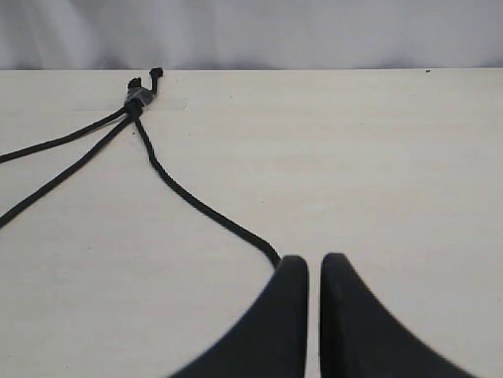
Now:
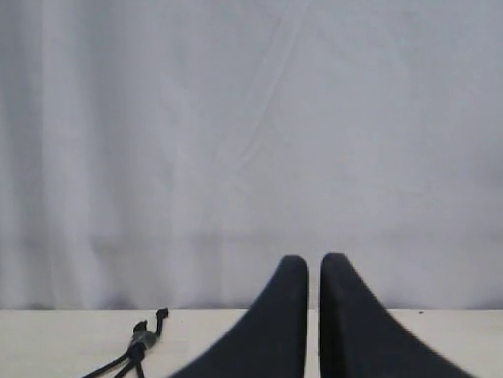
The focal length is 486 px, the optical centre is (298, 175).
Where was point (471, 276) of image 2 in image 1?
[486, 32]
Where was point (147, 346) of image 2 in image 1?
[144, 103]
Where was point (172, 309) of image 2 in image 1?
[166, 69]
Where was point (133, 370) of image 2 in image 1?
[132, 124]
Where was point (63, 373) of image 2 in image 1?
[61, 126]
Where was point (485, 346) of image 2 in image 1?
[491, 101]
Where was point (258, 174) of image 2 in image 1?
out of view
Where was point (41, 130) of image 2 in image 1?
out of view
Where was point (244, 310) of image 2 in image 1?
[242, 71]
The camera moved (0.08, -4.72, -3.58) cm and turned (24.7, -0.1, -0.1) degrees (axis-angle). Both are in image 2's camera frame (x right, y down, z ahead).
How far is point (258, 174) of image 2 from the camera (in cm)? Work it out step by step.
Match in image 1: out of view, so can't triangulate
Depth ≈ 71.2 cm
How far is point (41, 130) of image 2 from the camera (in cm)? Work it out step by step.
Match in image 1: out of view, so can't triangulate
Depth ≈ 70.6 cm
